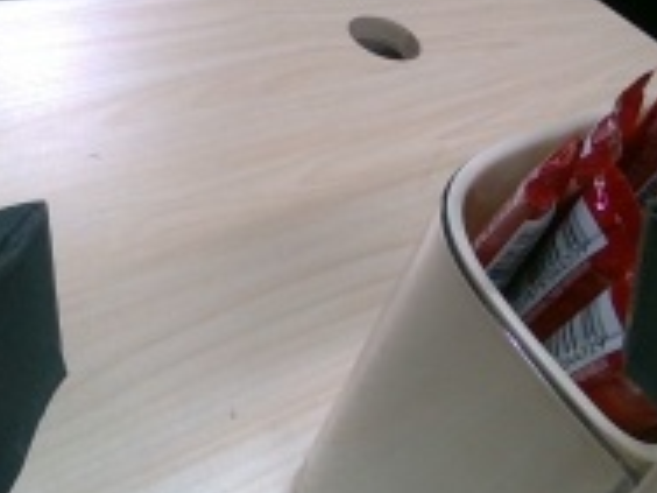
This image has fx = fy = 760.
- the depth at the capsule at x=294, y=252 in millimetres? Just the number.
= can't see any capsule
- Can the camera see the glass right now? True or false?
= false
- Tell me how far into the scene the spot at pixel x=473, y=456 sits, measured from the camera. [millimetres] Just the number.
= 168
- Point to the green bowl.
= can't see any green bowl
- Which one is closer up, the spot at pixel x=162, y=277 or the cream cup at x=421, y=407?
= cream cup at x=421, y=407
